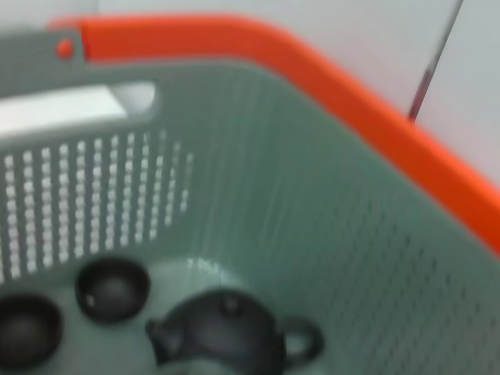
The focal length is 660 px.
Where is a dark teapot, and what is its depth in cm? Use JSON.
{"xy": [221, 326], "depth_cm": 39.7}
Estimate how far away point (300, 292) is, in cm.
45.3
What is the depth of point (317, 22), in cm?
43.2
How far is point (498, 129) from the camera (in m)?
0.347
